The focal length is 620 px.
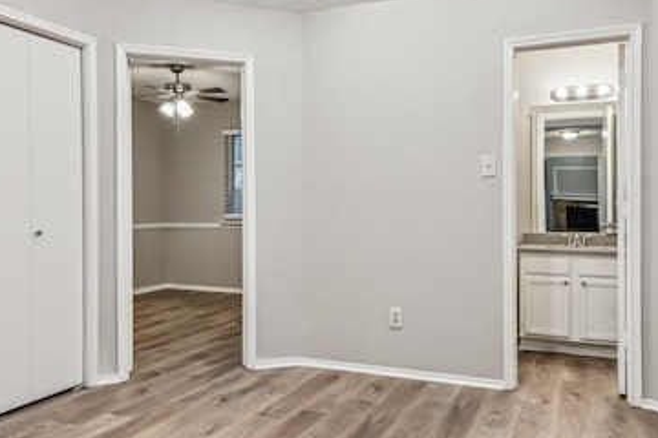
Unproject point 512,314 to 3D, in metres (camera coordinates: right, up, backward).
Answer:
(1.05, -0.55, -3.61)

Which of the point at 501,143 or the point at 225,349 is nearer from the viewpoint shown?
the point at 501,143

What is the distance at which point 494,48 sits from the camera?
3608 mm

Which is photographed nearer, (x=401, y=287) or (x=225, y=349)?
(x=401, y=287)

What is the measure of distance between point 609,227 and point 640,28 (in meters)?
1.72

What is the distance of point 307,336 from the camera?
4.14 m

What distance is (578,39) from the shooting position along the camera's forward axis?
3.43 meters

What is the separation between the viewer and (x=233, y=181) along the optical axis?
24.9ft

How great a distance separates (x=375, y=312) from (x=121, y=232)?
5.37 feet

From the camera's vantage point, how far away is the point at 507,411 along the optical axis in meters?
3.26

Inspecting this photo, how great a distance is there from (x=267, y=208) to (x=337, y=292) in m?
0.71

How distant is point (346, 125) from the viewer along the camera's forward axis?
13.1 ft

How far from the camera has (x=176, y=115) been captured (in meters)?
5.83

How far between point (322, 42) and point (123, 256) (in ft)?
6.06

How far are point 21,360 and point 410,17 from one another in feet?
9.64

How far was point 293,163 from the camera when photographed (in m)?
4.08

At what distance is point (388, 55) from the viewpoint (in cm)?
386

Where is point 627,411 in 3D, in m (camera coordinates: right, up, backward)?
(1.54, -0.99, -3.28)

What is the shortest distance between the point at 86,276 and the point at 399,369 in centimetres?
196

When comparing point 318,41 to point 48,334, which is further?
point 318,41

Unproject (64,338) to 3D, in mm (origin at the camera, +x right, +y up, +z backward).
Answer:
(-1483, -670, -3483)
